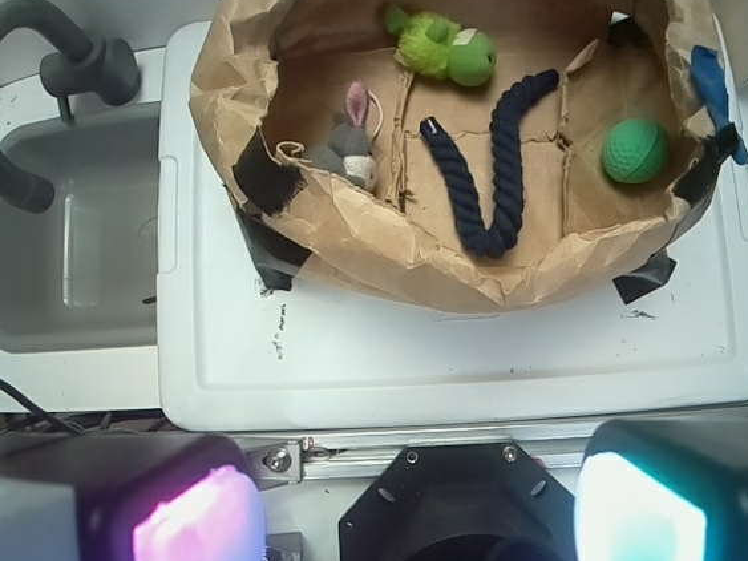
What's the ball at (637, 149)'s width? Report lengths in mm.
38
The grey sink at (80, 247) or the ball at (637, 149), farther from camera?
grey sink
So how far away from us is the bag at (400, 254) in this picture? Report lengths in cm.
16.8
